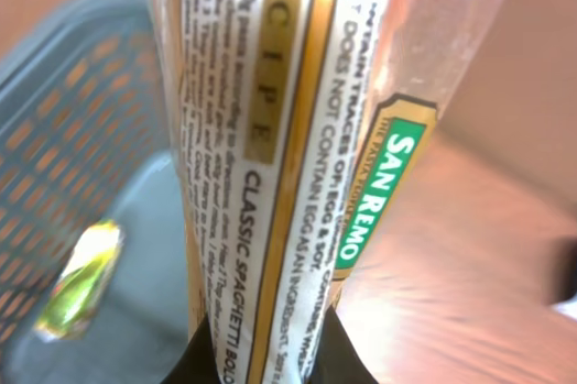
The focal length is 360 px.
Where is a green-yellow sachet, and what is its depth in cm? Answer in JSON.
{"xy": [77, 281], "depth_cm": 40.8}
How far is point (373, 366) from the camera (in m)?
0.471
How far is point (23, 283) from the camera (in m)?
0.392
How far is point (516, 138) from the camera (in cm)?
54.3
